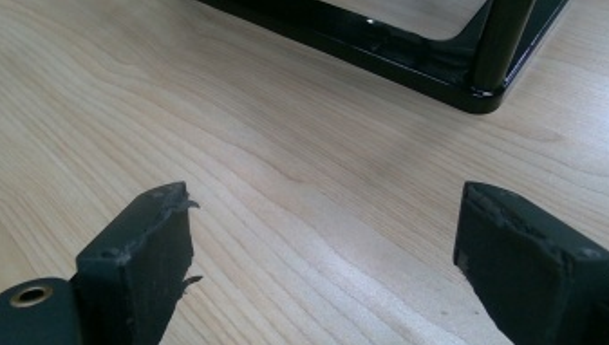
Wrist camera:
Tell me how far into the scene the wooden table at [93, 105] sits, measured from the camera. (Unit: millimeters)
I'd estimate 249 mm.
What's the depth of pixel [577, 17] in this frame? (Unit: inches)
9.4 in, roughly.
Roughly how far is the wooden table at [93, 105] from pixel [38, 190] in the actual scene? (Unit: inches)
About 2.5 in.
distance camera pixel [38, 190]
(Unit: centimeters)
Estimated at 21.6 cm.
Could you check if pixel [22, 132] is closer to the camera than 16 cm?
No
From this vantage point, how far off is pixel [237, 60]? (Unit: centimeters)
The camera is 25.5 cm from pixel [237, 60].
